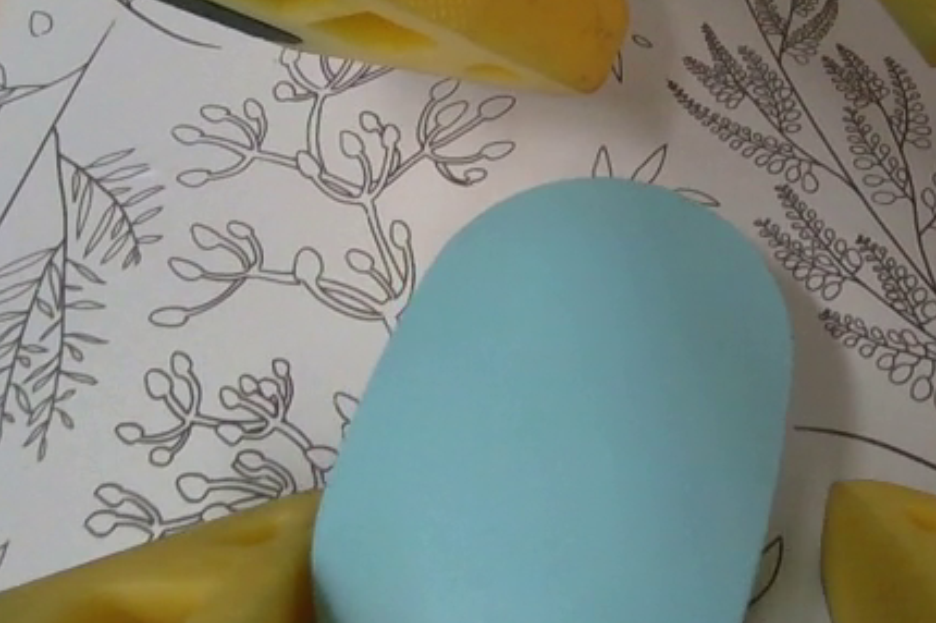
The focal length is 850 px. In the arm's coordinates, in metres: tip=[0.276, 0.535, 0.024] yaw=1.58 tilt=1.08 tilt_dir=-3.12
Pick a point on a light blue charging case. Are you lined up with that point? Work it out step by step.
Light blue charging case: pixel (558, 467)
Spot straight below the gripper: (594, 526)
Offset right in the picture ≈ -0.003 m
Offset up in the picture ≈ 0.000 m
Picture right, in the arm's axes = (cos(yaw), sin(yaw)) = (cos(1.58), sin(1.58)) = (-0.009, 1.000)
Picture up, in the arm's axes = (-sin(yaw), cos(yaw)) = (-1.000, -0.009)
Move = offset right · picture right + offset up · picture up = -0.003 · (-0.009, 1.000) + 0.000 · (-1.000, -0.009) = (0.000, -0.003) m
Target = tip + move = (0.276, 0.535) + (0.000, -0.003) = (0.276, 0.532) m
Length of the move = √(0.000² + (-0.003)²) = 0.003 m
Lined up (within 0.02 m)? 0.003 < 0.02, so yes
